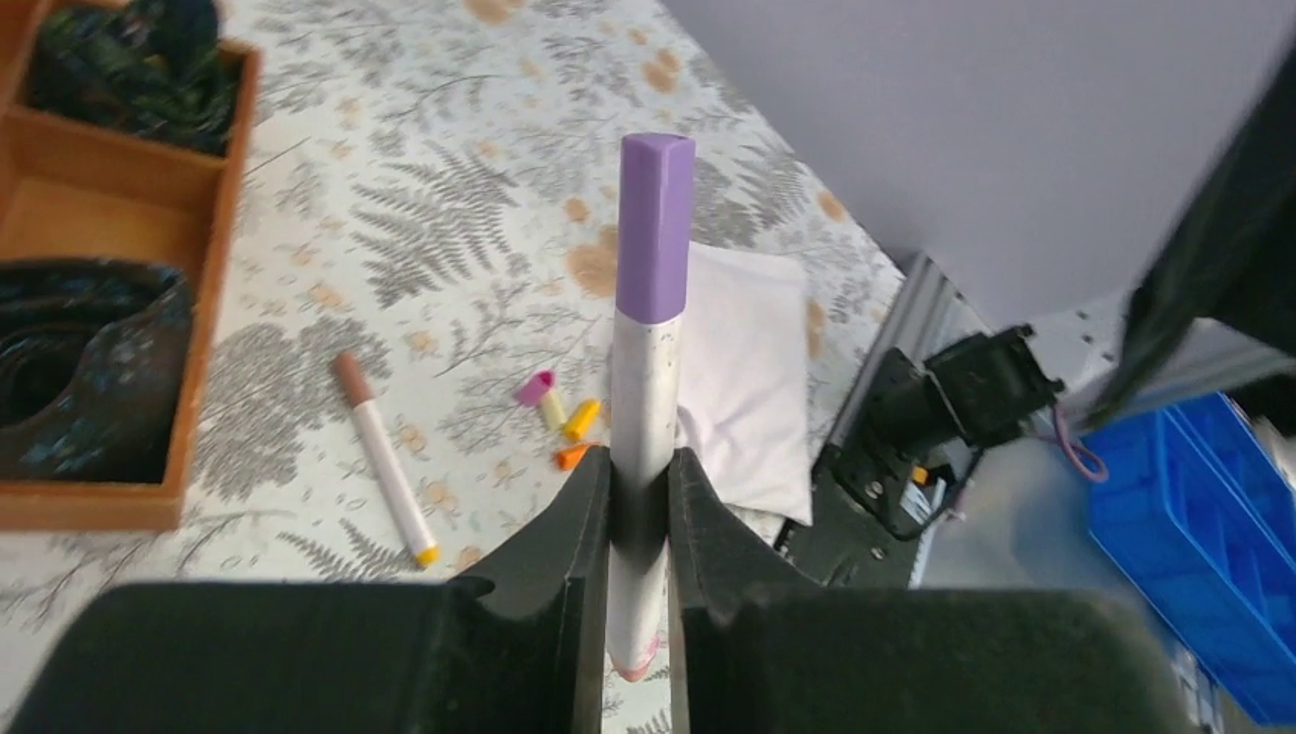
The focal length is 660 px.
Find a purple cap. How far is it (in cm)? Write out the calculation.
Location: (654, 230)
Endpoints: (648, 323), (659, 134)
Size in pixels = sqrt((659 - 648)^2 + (323 - 134)^2) = 189 px
True size ≈ 3.1 cm
Depth = focal length * true size / size in pixels = 660 * 3.1 / 189 = 10.8 cm
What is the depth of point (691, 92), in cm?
68.8
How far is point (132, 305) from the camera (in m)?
0.268
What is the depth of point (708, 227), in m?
0.603
